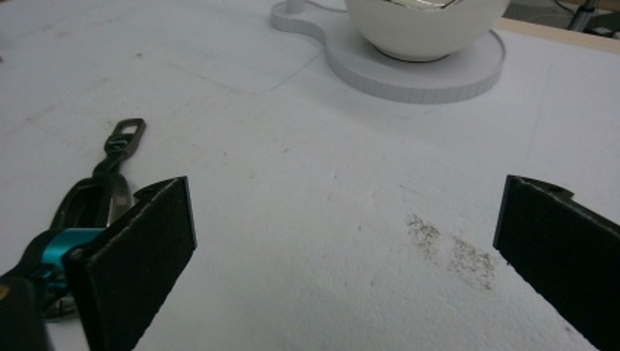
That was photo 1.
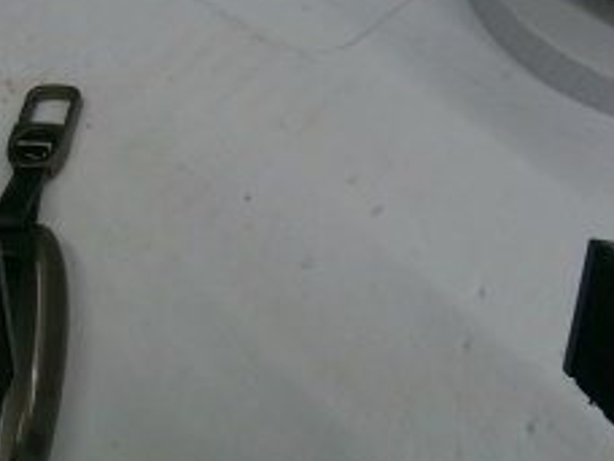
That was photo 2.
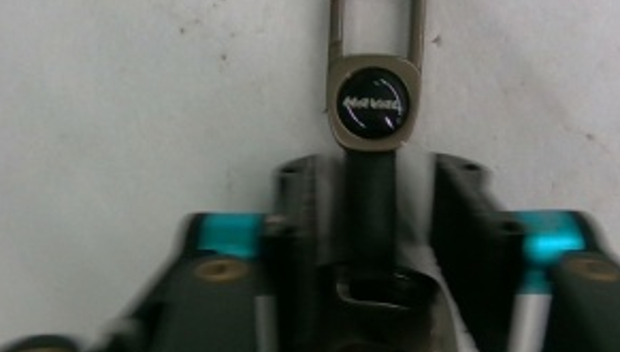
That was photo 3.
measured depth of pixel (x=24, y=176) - 4.5in.
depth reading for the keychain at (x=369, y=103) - 3.6in.
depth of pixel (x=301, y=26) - 4.3in.
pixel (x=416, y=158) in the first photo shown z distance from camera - 8.8in.
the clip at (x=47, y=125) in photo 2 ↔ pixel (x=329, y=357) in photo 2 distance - 5.1in.
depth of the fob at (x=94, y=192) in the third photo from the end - 7.4in.
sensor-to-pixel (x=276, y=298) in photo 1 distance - 6.3in.
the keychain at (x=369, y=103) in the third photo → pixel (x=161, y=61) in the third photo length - 2.1in.
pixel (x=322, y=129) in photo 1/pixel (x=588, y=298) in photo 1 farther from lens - Pixel (x=322, y=129) in photo 1.
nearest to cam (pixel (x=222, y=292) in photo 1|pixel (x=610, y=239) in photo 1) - Pixel (x=610, y=239) in photo 1.
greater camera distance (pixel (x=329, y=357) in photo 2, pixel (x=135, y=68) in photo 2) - Pixel (x=135, y=68) in photo 2.
